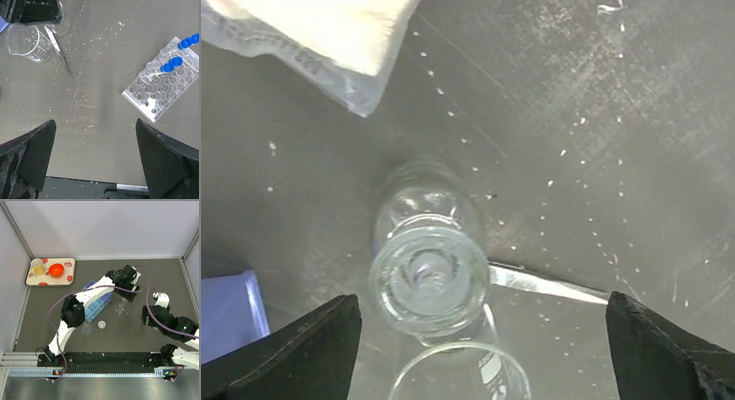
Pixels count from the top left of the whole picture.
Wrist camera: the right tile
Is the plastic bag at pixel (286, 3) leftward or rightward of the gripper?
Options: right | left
left
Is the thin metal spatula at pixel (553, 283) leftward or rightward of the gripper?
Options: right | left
right
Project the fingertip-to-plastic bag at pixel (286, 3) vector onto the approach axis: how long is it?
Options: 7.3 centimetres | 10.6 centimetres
10.6 centimetres
